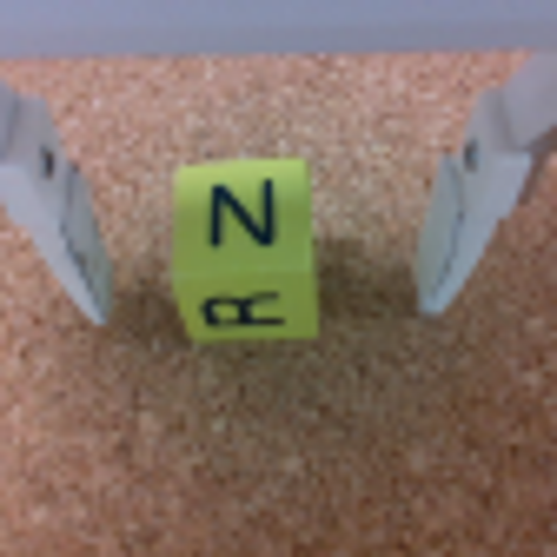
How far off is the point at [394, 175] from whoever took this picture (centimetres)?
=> That's 20.2 centimetres.
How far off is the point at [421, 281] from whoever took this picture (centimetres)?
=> That's 17.8 centimetres.
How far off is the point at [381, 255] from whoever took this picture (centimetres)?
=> That's 18.9 centimetres.
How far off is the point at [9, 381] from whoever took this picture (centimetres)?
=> That's 17.6 centimetres.
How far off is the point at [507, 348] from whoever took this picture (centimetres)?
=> That's 17.3 centimetres.
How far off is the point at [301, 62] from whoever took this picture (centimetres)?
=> That's 22.6 centimetres.
